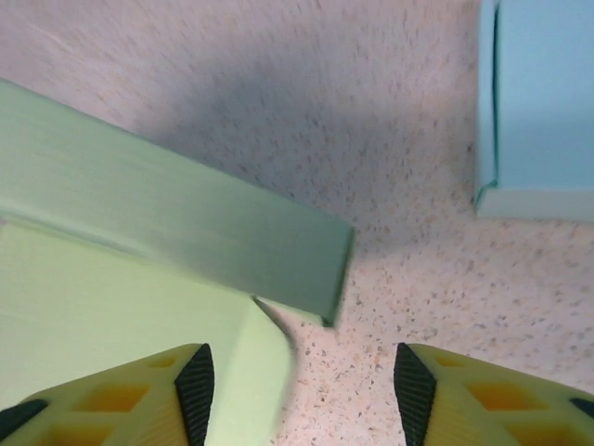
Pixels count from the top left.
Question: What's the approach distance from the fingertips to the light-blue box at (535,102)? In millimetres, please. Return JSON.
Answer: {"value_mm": 106}

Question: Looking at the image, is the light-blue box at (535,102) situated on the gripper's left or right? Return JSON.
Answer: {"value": "right"}

